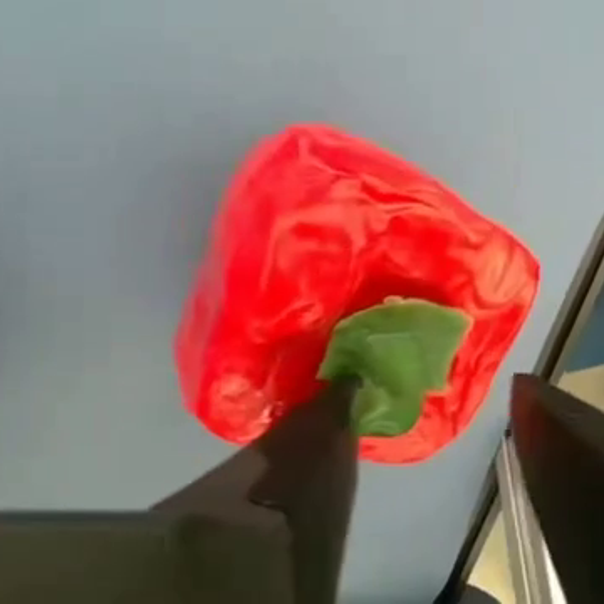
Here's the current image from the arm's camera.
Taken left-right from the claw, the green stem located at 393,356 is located 0.3 inches to the left.
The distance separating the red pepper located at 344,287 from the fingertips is 1.2 inches.
